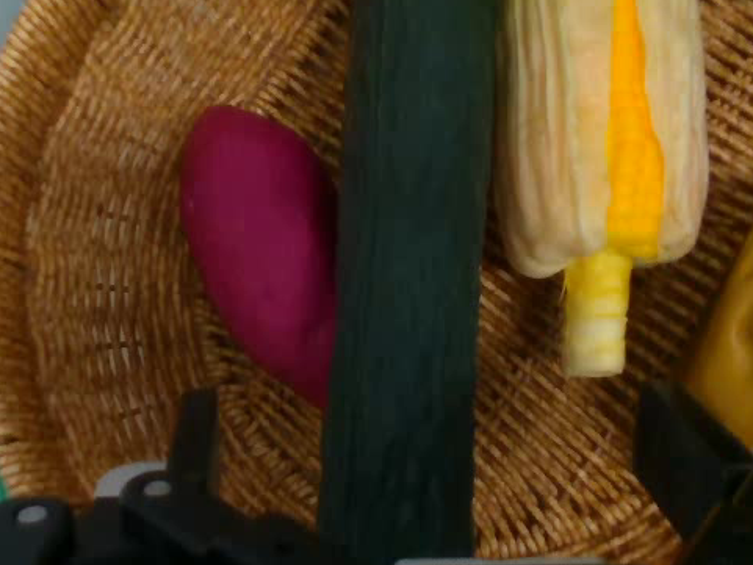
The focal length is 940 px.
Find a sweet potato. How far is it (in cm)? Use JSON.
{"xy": [262, 268], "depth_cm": 25.4}
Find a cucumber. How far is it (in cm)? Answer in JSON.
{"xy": [410, 293], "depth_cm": 22.4}
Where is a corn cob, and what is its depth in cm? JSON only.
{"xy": [608, 135], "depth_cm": 23.7}
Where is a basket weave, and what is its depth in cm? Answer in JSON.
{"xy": [82, 274], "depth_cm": 29.0}
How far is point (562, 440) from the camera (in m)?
0.283
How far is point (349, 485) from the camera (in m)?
0.216
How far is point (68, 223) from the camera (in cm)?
28.3
